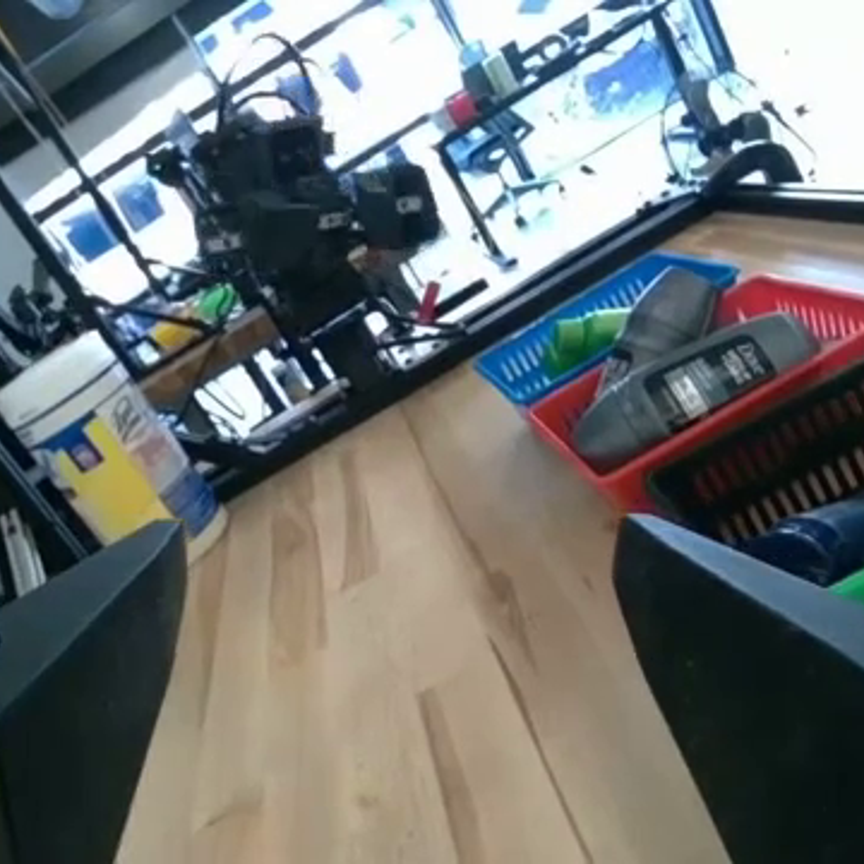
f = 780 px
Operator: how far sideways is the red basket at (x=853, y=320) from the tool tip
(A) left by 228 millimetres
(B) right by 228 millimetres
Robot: B
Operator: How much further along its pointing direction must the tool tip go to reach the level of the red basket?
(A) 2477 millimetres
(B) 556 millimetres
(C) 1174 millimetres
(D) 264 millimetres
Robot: D
